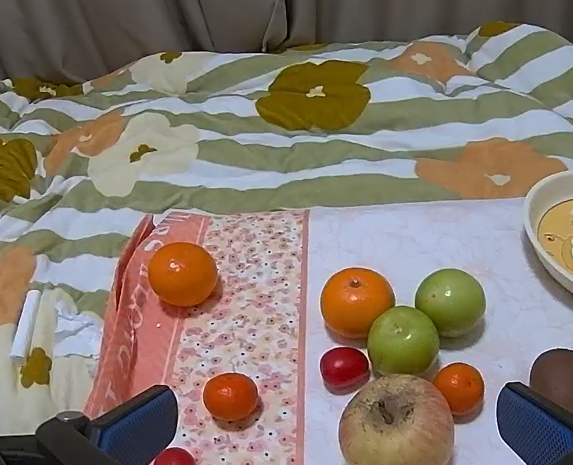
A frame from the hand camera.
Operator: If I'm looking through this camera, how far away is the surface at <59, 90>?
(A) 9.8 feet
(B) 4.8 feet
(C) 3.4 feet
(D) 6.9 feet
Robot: (B) 4.8 feet
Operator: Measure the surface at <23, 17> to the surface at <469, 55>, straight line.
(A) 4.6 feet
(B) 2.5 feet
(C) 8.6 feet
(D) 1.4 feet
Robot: (A) 4.6 feet
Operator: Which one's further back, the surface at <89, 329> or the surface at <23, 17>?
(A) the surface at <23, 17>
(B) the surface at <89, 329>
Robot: (A) the surface at <23, 17>
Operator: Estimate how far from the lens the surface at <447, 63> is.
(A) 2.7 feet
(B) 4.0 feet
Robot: (B) 4.0 feet
